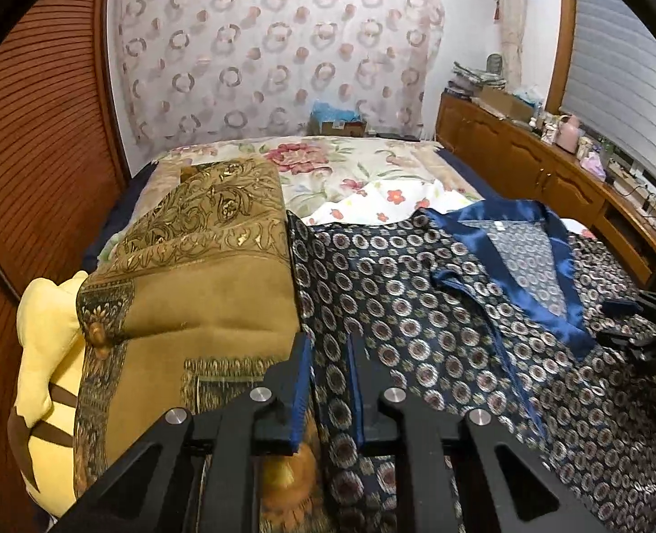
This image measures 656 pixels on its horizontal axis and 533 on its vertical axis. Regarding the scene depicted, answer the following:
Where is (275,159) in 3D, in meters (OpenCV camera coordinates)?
(-0.203, -0.415, 1.012)

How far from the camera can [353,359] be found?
95 millimetres

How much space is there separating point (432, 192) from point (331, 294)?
640 millimetres

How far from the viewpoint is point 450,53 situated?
1.51 meters

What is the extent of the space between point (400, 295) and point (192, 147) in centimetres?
119.3

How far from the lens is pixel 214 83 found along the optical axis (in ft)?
4.61

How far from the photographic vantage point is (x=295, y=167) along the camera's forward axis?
96.4 cm

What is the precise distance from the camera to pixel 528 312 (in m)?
0.20

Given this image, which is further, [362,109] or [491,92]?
[362,109]

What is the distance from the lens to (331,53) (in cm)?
145.1

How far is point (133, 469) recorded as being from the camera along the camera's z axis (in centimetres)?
4.2

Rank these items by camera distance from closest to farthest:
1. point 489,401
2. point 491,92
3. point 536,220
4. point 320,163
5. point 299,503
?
point 299,503
point 489,401
point 536,220
point 320,163
point 491,92

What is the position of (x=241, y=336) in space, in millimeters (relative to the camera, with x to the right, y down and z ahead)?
(-42, 33, 126)

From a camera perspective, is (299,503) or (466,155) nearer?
(299,503)

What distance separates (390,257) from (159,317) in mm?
184

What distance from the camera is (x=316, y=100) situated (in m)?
1.68

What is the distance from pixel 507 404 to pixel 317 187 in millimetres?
813

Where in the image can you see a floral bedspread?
(335, 170)
